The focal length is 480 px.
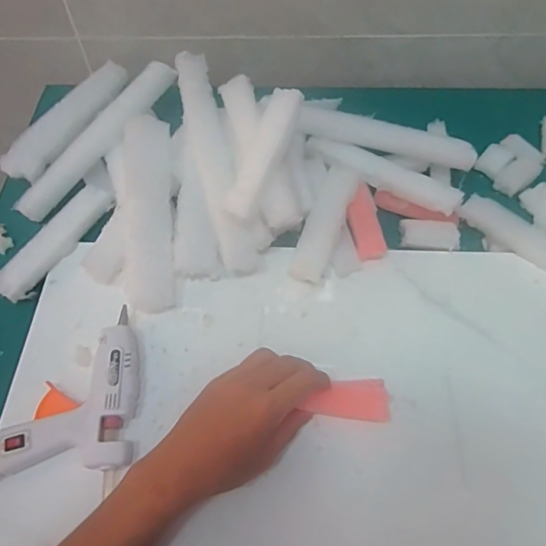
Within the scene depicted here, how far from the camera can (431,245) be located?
0.502m

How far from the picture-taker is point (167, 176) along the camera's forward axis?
48.5 centimetres

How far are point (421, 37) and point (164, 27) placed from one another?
13.21 inches

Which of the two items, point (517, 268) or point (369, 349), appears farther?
point (517, 268)

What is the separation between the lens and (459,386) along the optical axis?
42.1cm

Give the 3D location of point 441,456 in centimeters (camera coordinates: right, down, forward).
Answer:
(13.9, 15.1, 39.4)

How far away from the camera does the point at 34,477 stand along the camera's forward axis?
1.254 ft

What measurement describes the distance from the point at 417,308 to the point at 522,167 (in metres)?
0.238

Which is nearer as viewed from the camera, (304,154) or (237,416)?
(237,416)

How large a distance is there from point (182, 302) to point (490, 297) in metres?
0.301

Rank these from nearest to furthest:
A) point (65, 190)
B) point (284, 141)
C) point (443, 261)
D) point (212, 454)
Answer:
point (212, 454) < point (284, 141) < point (443, 261) < point (65, 190)

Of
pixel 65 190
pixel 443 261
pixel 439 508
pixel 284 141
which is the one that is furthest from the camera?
pixel 65 190

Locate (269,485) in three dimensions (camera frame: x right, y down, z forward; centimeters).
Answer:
(-0.3, 17.2, 38.7)

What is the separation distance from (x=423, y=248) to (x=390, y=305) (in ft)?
0.259

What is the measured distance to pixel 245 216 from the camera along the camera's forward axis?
0.448 metres

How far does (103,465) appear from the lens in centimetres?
38.0

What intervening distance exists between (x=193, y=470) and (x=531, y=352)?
1.029ft

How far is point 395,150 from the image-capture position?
1.789ft

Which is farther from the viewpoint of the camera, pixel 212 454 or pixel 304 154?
pixel 304 154

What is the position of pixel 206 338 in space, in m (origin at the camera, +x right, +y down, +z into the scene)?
(-0.062, 0.061, 0.451)

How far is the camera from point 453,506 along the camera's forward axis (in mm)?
375

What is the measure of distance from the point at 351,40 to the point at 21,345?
537 millimetres

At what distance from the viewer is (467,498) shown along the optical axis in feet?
1.241
